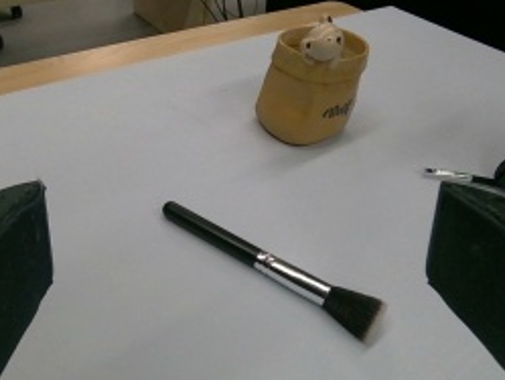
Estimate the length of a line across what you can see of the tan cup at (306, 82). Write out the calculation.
Actual span ≈ 7.2 cm
Edges: (268, 71), (353, 97)
Apparent span = √((353 − 268)² + (97 − 71)²) = 89 px
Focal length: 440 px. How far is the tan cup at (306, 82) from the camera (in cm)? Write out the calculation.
Depth = focal length × actual span ÷ apparent span = 440 × 7.2 ÷ 89 = 35.6 cm
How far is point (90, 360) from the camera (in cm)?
22.2
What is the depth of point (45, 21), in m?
2.08
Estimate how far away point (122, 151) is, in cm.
35.7
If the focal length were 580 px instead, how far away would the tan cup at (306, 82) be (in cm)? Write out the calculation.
Depth = focal length × actual span ÷ apparent span = 580 × 7.2 ÷ 89 = 46.9 cm
